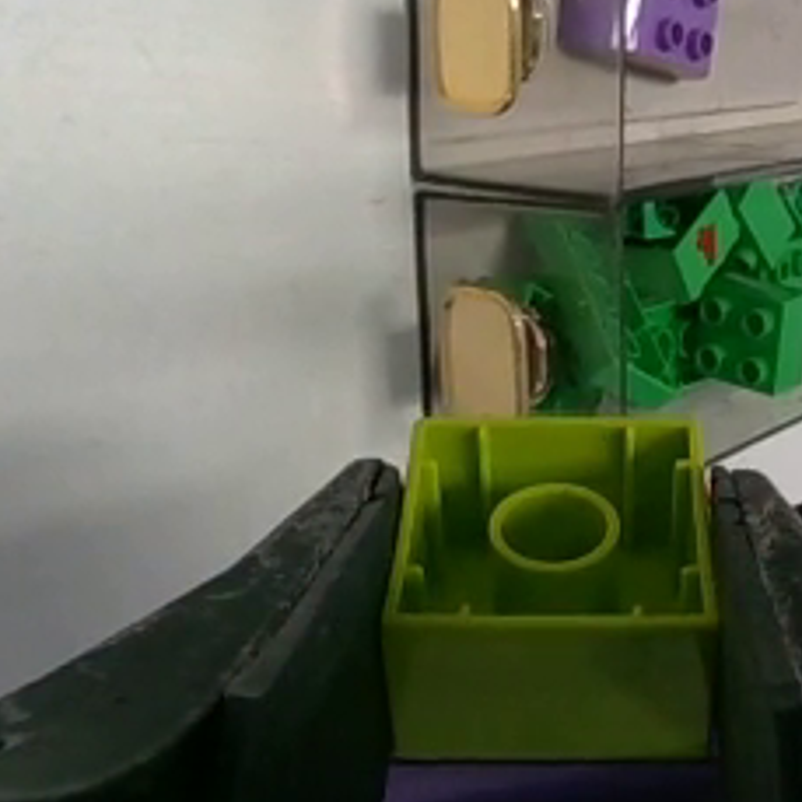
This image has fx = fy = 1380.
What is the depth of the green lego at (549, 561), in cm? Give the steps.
Actual span ≈ 3.6 cm
Edge pixels: (549, 418), (549, 758)
Span in pixels = 758 − 418 = 340 px
Depth = focal length × actual span ÷ span in pixels = 1380 × 3.6 ÷ 340 = 14.6 cm
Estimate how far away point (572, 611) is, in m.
0.140
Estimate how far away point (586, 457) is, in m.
0.151
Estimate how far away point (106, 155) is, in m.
0.286
